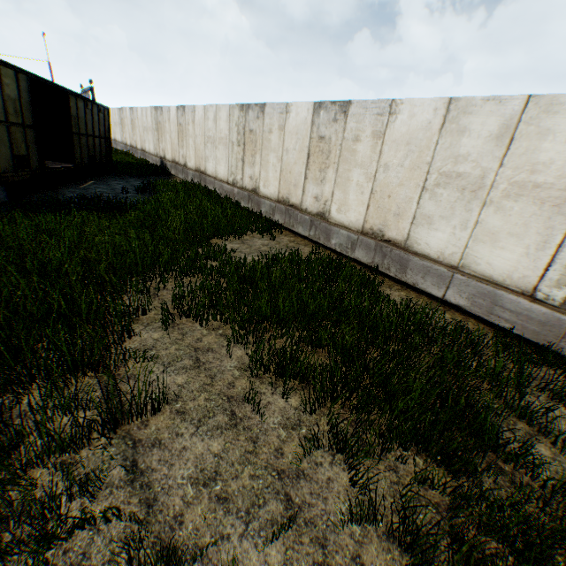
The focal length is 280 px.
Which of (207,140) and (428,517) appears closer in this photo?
(428,517)

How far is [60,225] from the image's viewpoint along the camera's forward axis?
6.84 meters

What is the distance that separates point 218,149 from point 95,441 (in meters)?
12.2

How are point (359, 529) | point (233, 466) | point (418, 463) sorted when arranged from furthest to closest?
point (418, 463)
point (233, 466)
point (359, 529)

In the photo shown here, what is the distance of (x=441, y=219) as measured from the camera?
5.70 meters

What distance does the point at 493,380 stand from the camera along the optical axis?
3701 mm

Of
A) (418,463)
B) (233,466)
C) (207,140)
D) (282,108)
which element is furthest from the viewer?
(207,140)

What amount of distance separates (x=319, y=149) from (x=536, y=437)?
7421mm

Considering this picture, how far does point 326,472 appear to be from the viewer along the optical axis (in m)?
2.69

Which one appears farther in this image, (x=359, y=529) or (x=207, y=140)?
(x=207, y=140)

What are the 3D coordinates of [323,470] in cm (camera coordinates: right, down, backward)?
(38, 179, -270)

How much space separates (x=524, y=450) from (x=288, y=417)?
7.78ft

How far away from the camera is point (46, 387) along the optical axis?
2.92m

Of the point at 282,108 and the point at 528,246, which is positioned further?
the point at 282,108

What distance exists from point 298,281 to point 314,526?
13.2 ft

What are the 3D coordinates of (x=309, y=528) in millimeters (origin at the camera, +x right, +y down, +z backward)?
(217, 1978, -2281)

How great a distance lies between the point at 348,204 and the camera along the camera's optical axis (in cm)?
744

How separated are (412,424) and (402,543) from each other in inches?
40.2

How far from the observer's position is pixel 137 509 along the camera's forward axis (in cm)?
226

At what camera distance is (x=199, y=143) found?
13.8m

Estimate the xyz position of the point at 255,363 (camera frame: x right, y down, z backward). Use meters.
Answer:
(-0.35, 1.02, -3.60)

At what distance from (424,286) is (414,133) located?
10.5 ft

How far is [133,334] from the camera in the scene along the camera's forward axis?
405 centimetres
